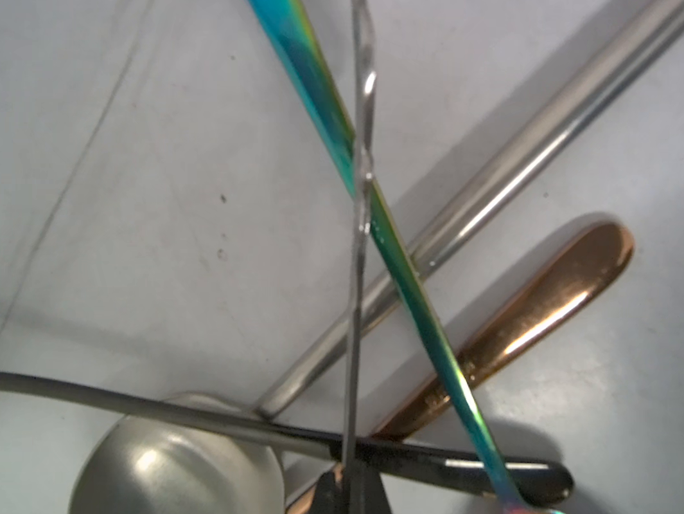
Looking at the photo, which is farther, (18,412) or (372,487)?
(18,412)

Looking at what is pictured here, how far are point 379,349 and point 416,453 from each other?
0.023 metres

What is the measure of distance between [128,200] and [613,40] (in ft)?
0.329

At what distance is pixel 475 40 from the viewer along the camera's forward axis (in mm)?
77

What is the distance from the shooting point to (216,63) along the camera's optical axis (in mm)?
85

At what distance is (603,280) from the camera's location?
0.084 meters

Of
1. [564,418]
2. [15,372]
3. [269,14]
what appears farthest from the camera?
[15,372]

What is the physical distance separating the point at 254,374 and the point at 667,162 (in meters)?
0.095

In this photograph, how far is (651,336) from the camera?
8.8 centimetres

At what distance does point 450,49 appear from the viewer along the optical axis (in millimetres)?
78

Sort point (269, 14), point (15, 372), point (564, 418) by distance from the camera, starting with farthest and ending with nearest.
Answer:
point (15, 372) > point (564, 418) > point (269, 14)

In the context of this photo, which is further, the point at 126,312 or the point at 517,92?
the point at 126,312

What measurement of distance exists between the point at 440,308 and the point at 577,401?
3.5cm

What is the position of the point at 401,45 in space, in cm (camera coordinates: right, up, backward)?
(1.1, 3.7, -7.9)

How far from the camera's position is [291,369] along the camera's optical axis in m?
0.104

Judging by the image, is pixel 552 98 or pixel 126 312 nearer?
pixel 552 98

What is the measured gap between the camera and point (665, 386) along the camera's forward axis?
0.091 meters

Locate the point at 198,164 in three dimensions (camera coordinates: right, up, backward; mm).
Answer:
(-31, 19, -92)

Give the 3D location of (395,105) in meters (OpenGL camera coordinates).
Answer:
(0.010, 0.027, -0.082)

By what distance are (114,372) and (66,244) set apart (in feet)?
0.109

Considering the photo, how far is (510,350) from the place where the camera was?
0.091 m

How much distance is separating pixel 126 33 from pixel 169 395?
80 mm

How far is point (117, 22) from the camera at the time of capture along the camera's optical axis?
86mm
